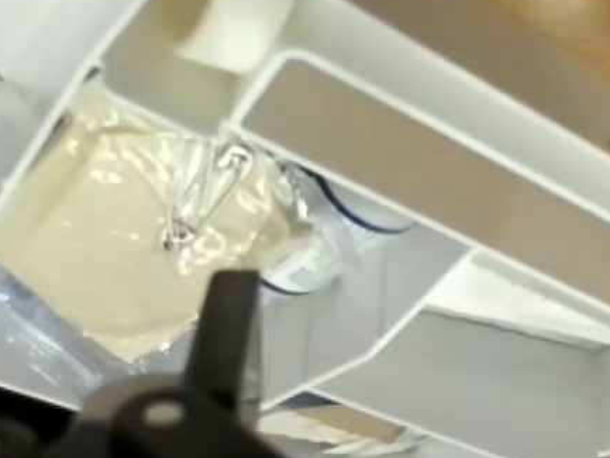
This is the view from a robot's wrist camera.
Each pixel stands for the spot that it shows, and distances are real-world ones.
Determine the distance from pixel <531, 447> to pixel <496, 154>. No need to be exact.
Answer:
0.13 metres or so.
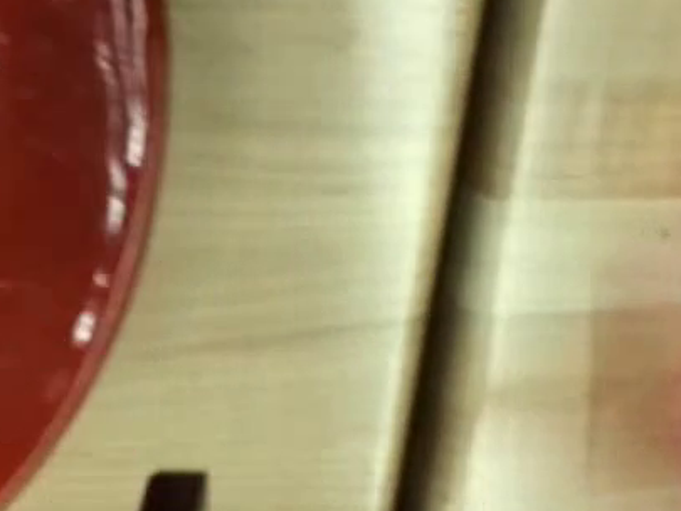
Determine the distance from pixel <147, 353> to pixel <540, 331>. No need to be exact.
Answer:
0.09 metres or so.
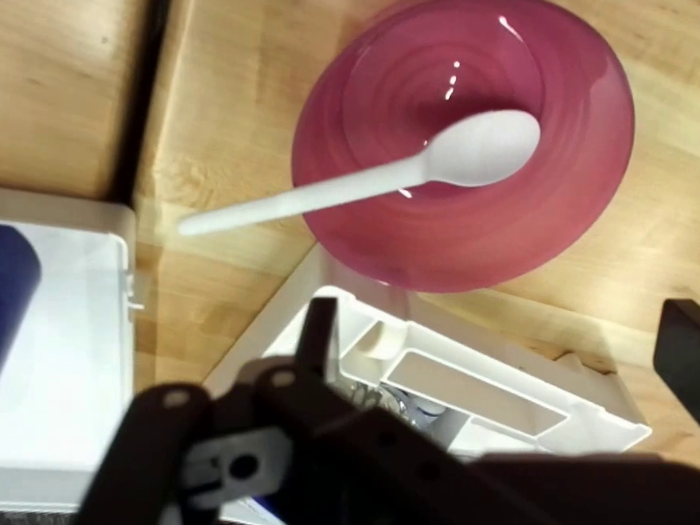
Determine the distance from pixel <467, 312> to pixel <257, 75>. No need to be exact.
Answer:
0.16 metres or so.
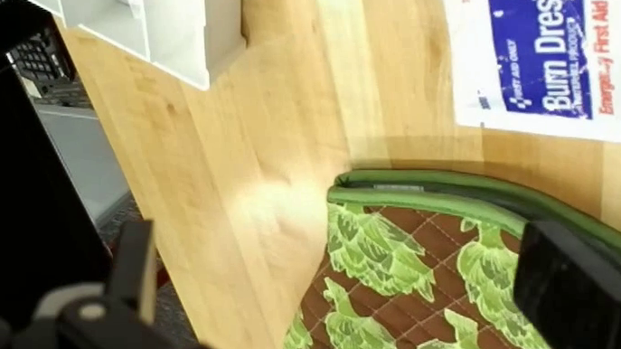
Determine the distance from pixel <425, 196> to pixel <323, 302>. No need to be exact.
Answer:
0.14 metres or so.
